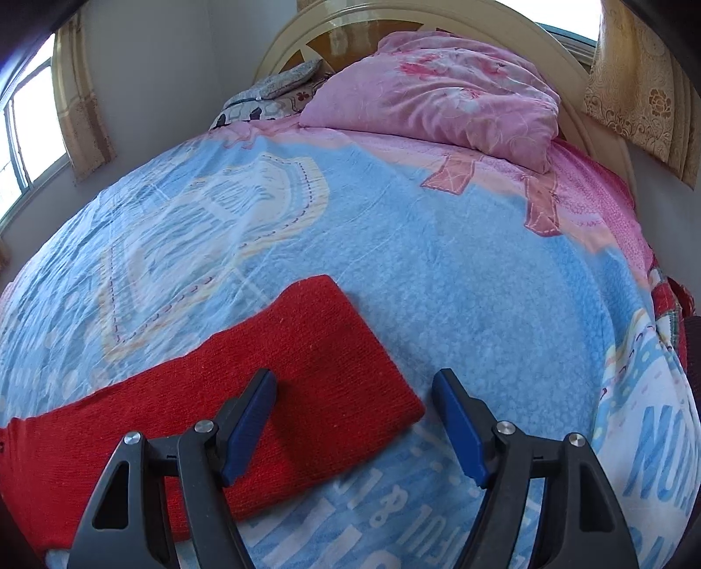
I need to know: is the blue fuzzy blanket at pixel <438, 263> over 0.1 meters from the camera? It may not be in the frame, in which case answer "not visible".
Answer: yes
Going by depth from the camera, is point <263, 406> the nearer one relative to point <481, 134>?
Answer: yes
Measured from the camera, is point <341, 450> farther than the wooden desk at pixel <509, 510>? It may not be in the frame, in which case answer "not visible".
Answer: not visible
